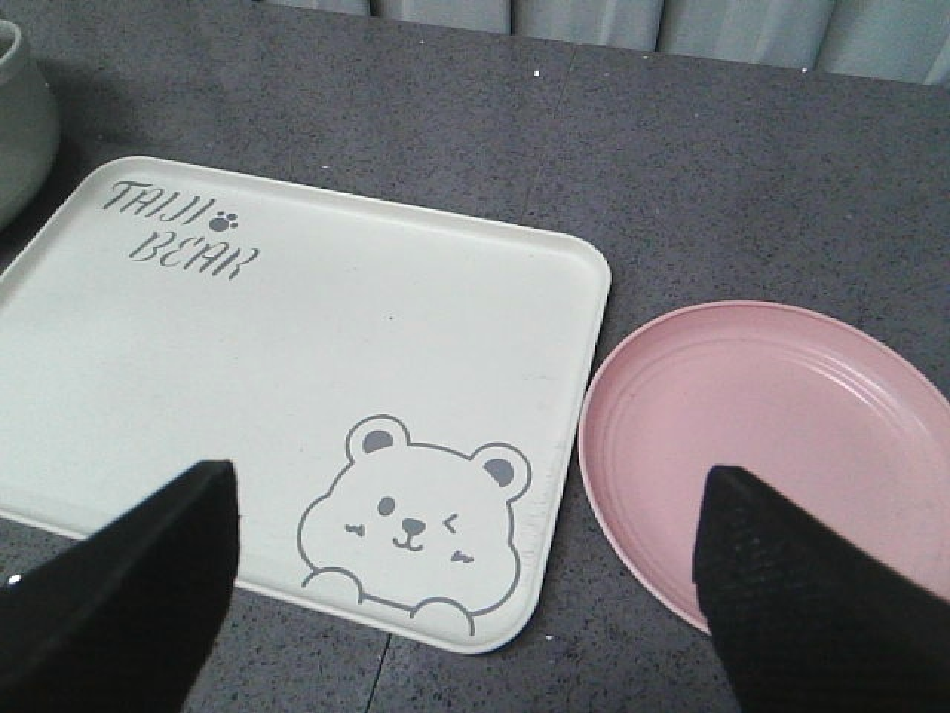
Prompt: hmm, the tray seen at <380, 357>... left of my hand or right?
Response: That's left.

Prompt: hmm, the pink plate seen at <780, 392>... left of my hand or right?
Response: That's right.

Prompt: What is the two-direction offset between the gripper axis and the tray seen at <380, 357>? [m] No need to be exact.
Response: It's 0.05 m left and 0.10 m down in the gripper's frame.

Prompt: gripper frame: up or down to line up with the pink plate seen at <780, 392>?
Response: You'd move down.

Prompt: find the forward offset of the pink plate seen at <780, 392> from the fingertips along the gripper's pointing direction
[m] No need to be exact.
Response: 0.27 m from the fingertips.

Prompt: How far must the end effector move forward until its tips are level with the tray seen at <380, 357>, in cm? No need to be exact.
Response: It's 31 cm.

